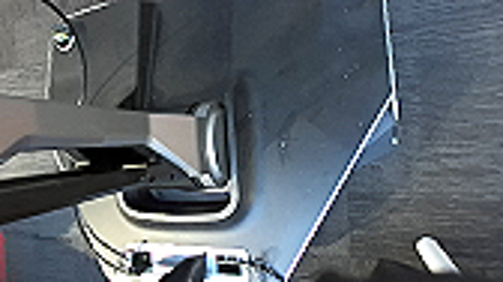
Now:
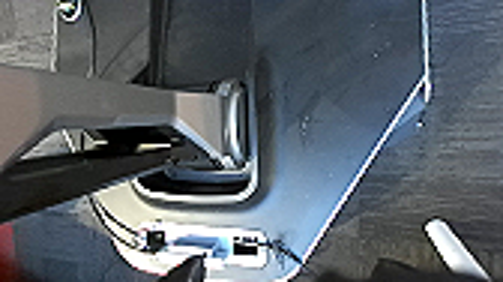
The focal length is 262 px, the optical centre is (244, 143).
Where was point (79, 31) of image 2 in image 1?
[72, 60]
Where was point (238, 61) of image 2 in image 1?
[220, 84]
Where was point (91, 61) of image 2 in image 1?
[82, 86]
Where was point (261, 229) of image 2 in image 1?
[244, 247]
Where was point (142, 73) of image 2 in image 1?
[130, 97]
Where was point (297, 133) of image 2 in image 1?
[276, 151]
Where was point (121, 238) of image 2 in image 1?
[106, 259]
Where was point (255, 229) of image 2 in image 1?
[238, 247]
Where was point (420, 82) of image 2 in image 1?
[388, 101]
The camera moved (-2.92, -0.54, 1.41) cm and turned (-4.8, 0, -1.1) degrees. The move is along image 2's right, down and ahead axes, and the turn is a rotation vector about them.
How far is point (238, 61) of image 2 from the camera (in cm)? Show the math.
Match in image 1: (220, 84)
Lens distortion: small
Corrected for the turn = (220, 84) rotated by (4.8, 0, 1.1) degrees = (221, 60)
Parallax in x = 221 - 238 = -17 px
Pixels from centre = 221 - 244 = -23 px
Depth = (focal length * move right - pixels from centre * move ahead) / parallax = (262 * (-2.92) - (-23) * 1.41) / (-17) = (-765.04 - (-32.43)) / (-17) = -732.61 / (-17) = 43.1 cm
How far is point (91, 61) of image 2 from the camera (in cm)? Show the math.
Match in image 1: (82, 86)
Lens distortion: small
Corrected for the turn = (82, 86) rotated by (4.8, 0, 1.1) degrees = (80, 59)
Parallax in x = 80 - 91 = -11 px
Pixels from centre = 80 - 244 = -164 px
Depth = (focal length * move right - pixels from centre * move ahead) / parallax = (262 * (-2.92) - (-164) * 1.41) / (-11) = (-765.04 - (-231.24)) / (-11) = -533.8 / (-11) = 48.5 cm
